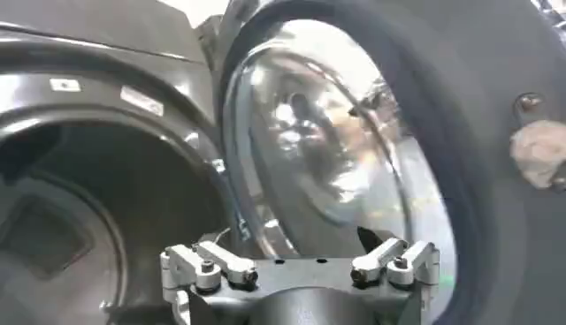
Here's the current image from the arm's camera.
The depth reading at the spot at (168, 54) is 22.8 inches.
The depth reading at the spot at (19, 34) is 13.9 inches.
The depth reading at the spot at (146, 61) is 20.4 inches.
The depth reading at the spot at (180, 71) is 23.2 inches.
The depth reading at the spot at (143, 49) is 20.6 inches.
